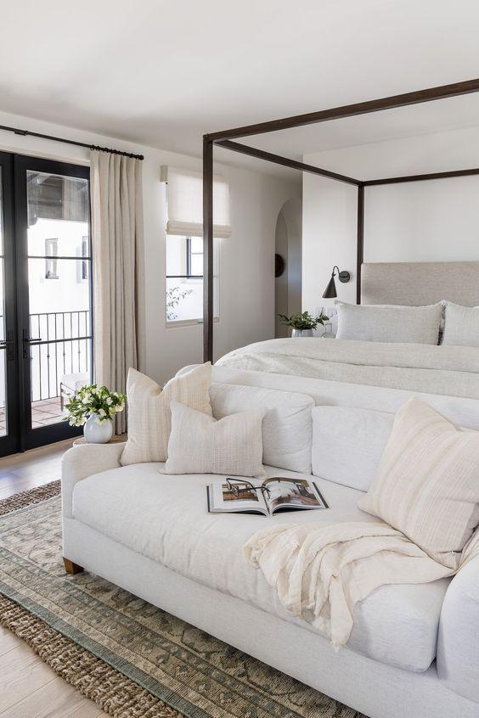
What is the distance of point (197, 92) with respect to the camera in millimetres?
3641

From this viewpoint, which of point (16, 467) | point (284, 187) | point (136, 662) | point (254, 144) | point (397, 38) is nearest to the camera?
point (136, 662)

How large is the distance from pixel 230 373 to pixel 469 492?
1598mm

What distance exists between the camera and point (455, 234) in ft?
15.5

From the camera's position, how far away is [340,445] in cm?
240

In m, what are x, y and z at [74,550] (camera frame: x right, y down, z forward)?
(-0.71, 0.83, 2.54)

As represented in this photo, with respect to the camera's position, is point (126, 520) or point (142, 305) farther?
point (142, 305)

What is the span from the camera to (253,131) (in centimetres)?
332

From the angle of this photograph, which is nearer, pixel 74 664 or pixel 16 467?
pixel 74 664

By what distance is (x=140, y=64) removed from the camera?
3.16 meters

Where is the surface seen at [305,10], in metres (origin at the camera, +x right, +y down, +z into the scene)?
(0.28, -1.50, 2.52)

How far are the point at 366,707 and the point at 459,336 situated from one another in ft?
8.78

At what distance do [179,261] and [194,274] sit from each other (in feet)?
0.80

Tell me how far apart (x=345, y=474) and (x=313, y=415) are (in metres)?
0.29

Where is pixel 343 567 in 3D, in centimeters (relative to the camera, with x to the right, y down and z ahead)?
(30, 60, 170)

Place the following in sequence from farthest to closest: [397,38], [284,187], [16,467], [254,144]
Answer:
1. [284,187]
2. [254,144]
3. [16,467]
4. [397,38]

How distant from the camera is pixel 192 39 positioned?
2840 millimetres

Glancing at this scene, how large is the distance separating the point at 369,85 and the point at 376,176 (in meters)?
1.67

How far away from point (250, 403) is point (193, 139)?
299 centimetres

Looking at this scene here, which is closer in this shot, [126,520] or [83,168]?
[126,520]

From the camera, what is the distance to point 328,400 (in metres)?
2.74

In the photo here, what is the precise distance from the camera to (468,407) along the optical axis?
2.30 m

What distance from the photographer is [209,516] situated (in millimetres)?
2070
